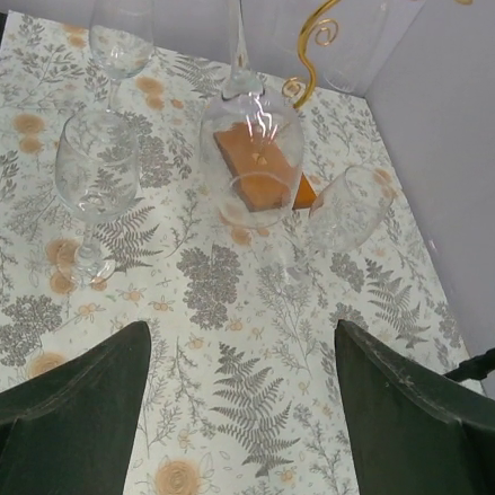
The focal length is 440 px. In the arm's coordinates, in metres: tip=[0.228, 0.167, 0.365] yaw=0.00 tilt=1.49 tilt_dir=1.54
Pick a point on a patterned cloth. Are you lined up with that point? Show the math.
Patterned cloth: pixel (241, 453)
Going straight down, the gripper lands at: (108, 492)
Error right in the picture: about 0.133 m
Error up in the picture: about 0.047 m
Picture right, in the arm's axes = (cos(yaw), sin(yaw)) = (cos(0.00), sin(0.00)) = (1.000, 0.000)
Picture up, in the arm's axes = (-sin(yaw), cos(yaw)) = (0.000, 1.000)
Move = error right * picture right + error up * picture up = 0.133 * (1.000, 0.000) + 0.047 * (0.000, 1.000) = (0.133, 0.047) m
Goal = tip + move = (0.228, 0.167) + (0.133, 0.047) = (0.361, 0.214) m
Distance to move = sqrt(0.133^2 + 0.047^2) = 0.141 m
Lined up (within 0.02 m)? 0.141 >= 0.02, so no
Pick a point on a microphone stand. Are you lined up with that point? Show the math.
Microphone stand: pixel (475, 369)
Going straight down, the gripper lands at: (108, 492)
Error right in the picture: about 0.346 m
Error up in the picture: about 0.121 m
Picture right, in the arm's axes = (cos(yaw), sin(yaw)) = (cos(0.00), sin(0.00)) = (1.000, 0.000)
Picture up, in the arm's axes = (-sin(yaw), cos(yaw)) = (0.000, 1.000)
Move = error right * picture right + error up * picture up = 0.346 * (1.000, 0.000) + 0.121 * (0.000, 1.000) = (0.346, 0.121) m
Goal = tip + move = (0.228, 0.167) + (0.346, 0.121) = (0.574, 0.288) m
Distance to move = sqrt(0.346^2 + 0.121^2) = 0.367 m
Lined up (within 0.02 m)? 0.367 >= 0.02, so no
